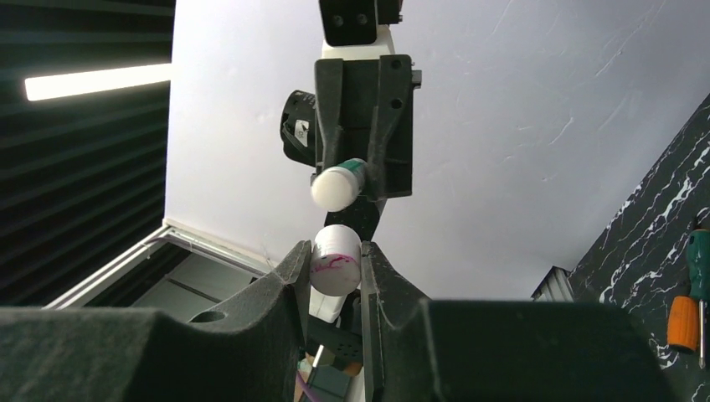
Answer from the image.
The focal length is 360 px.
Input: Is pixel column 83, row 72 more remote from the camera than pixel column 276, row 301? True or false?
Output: True
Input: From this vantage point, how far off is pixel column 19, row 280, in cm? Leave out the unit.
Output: 227
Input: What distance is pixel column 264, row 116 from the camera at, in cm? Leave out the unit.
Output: 79
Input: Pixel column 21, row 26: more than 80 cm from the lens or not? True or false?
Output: True
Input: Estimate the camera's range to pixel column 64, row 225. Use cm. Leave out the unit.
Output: 242
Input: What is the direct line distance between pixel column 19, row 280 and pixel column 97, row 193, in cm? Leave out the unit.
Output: 70
